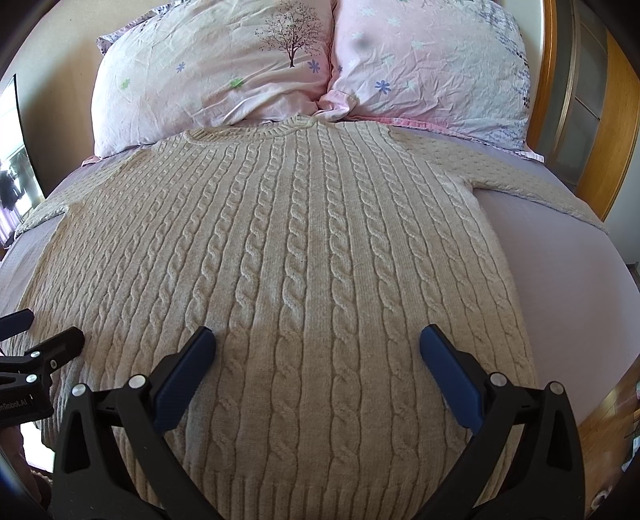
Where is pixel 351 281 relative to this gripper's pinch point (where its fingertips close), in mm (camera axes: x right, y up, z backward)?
(16, 26, -3)

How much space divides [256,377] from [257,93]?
0.39m

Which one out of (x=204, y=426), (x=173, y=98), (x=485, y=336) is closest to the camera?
(x=204, y=426)

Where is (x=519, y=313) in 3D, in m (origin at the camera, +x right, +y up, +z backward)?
(0.122, -0.031, -0.110)

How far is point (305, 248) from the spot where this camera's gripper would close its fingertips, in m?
0.05

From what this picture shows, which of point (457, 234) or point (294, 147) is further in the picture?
point (294, 147)

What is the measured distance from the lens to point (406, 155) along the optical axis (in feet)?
0.82

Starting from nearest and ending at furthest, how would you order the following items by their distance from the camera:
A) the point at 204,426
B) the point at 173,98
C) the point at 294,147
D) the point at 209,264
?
1. the point at 204,426
2. the point at 209,264
3. the point at 294,147
4. the point at 173,98

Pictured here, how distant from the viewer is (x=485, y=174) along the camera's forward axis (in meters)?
0.24

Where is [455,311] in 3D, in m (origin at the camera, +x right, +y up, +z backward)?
(0.074, -0.027, -0.117)

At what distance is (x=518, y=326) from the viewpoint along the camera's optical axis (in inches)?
4.15

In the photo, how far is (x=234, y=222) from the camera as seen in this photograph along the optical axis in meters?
0.17

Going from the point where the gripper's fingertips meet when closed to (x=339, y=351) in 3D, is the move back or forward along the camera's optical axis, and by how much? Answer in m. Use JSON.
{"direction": "back", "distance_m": 0.024}

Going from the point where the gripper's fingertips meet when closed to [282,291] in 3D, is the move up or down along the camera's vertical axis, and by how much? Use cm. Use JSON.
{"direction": "up", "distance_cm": 2.1}

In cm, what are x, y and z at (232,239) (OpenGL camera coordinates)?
(-5.8, 1.5, -15.6)

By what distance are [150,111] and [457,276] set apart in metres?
0.49

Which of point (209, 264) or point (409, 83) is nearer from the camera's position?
point (209, 264)

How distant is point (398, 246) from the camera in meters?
0.15

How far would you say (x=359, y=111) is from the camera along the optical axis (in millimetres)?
354

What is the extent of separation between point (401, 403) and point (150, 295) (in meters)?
0.15

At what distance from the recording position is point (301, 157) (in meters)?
0.24

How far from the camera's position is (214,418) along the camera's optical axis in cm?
8.2

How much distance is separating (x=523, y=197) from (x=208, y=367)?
34.7cm

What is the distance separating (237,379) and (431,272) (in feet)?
0.39

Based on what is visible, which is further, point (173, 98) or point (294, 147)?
point (173, 98)

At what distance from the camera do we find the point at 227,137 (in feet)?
1.01

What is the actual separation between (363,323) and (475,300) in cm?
7.0
